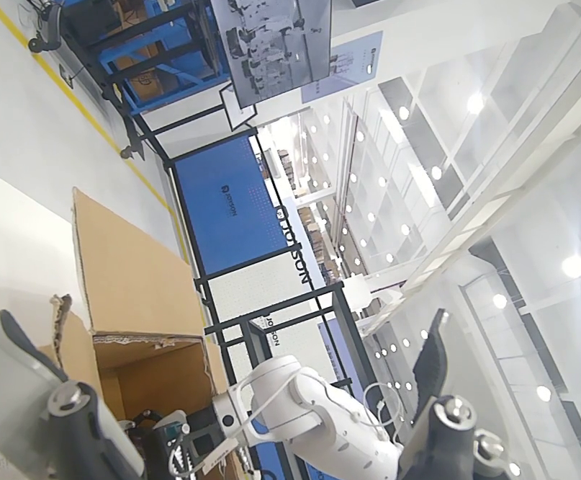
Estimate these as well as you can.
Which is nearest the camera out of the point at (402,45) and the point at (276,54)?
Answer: the point at (276,54)
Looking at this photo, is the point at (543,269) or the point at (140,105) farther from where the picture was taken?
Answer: the point at (543,269)
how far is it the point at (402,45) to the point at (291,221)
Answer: about 213 cm
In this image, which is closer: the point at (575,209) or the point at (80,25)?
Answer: the point at (80,25)
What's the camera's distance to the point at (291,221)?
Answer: about 384 cm
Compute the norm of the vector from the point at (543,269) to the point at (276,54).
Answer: about 443 cm
